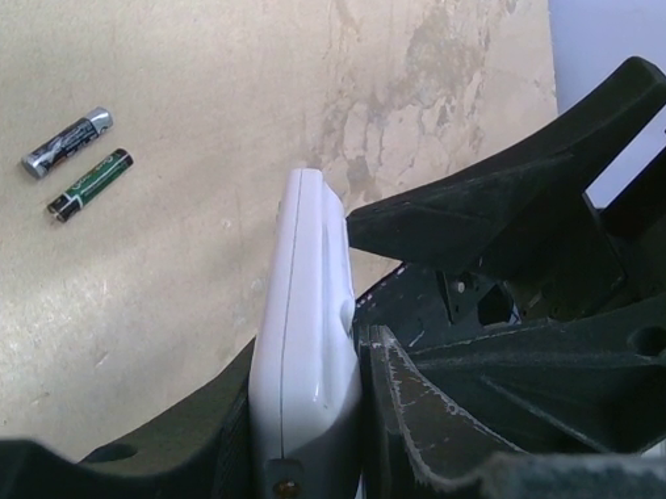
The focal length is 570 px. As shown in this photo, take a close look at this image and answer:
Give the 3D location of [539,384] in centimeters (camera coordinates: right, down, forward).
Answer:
(5.9, 3.8, 15.8)

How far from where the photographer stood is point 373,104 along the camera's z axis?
1.359 ft

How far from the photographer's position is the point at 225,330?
328 mm

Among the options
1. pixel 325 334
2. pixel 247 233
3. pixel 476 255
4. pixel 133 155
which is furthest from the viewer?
pixel 247 233

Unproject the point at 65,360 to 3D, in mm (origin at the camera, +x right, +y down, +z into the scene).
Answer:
(-121, 50, 260)

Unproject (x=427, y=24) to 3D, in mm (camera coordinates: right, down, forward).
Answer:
(79, -187, 462)

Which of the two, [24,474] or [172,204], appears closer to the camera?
[24,474]

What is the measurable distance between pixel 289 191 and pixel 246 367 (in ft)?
0.287

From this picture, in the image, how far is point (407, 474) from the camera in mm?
62

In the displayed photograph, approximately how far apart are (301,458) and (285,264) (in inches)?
2.03

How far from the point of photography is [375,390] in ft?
0.326

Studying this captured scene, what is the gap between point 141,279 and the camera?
0.286 m

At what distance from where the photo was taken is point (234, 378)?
107 mm

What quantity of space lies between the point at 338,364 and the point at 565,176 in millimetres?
131

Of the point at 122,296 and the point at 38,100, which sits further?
the point at 122,296

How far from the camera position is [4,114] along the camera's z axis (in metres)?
0.233

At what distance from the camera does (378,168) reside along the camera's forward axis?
0.426 m

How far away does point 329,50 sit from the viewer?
374mm

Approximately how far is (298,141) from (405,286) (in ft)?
0.528

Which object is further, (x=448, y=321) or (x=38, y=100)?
(x=448, y=321)

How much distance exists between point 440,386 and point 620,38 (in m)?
0.659

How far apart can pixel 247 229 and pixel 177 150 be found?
0.063 meters

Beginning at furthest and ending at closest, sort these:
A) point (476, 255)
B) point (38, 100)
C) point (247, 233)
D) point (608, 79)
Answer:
point (247, 233), point (38, 100), point (476, 255), point (608, 79)
